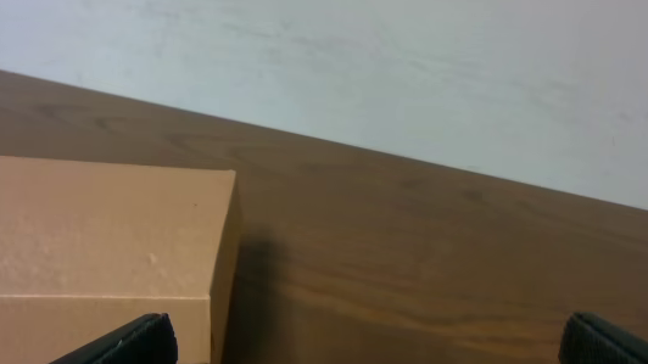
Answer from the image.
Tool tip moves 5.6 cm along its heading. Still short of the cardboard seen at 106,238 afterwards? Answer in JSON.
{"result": true}

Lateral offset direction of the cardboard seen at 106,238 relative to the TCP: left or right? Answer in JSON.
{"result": "left"}

